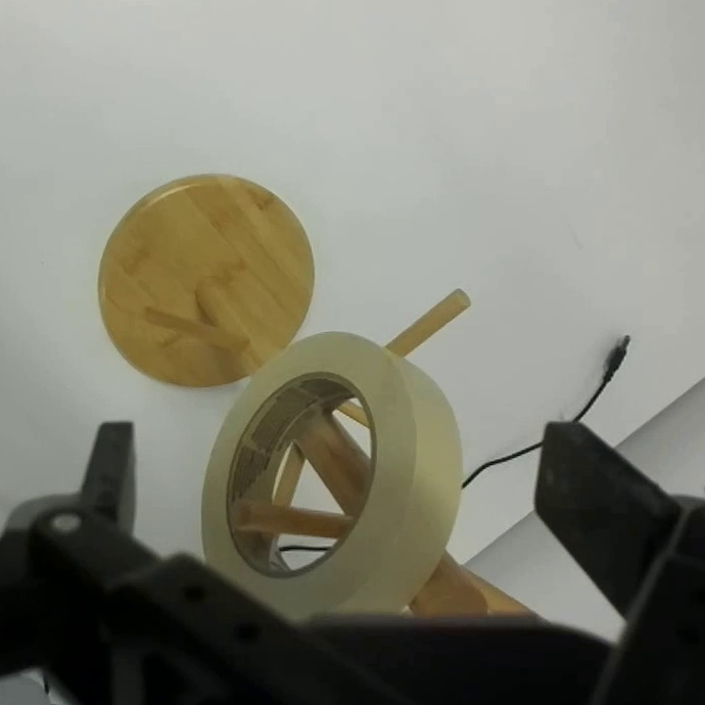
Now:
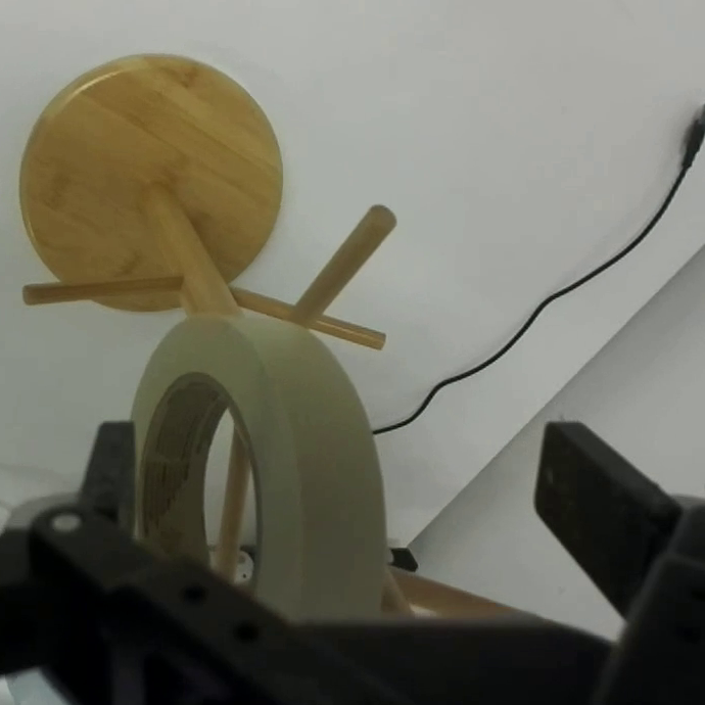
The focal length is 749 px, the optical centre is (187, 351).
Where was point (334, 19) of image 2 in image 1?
[378, 193]
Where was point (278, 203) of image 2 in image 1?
[302, 321]
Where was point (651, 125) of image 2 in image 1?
[586, 339]
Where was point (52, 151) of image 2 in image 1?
[143, 228]
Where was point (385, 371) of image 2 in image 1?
hidden
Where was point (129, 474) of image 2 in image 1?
on the gripper
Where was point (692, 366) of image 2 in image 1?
hidden
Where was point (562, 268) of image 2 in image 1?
[502, 438]
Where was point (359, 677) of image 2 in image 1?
on the gripper
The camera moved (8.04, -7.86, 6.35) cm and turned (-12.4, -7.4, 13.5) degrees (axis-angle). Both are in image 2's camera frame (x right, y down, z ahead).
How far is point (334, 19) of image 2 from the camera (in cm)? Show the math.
Same point in image 1: (378, 193)
Lens distortion: small
Corrected for the turn = (378, 193) rotated by (12.4, 7.4, -13.5) degrees = (436, -56)
Shift in x = 436 - 334 = 102 px
Pixels from centre = 436 - 187 = 249 px
Depth = (focal length · move right - pixels from centre · move ahead) / shift = (749 · 8.04 - 249 · 6.35) / 102 = (6021.96 - 1581.15) / 102 = 4440.81 / 102 = 43.5 cm
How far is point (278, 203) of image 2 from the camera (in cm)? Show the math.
Same point in image 1: (302, 321)
Lens distortion: small
Corrected for the turn = (302, 321) rotated by (12.4, 7.4, -13.5) degrees = (378, 112)
Shift in x = 378 - 278 = 100 px
Pixels from centre = 378 - 187 = 191 px
Depth = (focal length · move right - pixels from centre · move ahead) / shift = (749 · 8.04 - 191 · 6.35) / 100 = (6021.96 - 1212.85) / 100 = 4809.11 / 100 = 48.1 cm
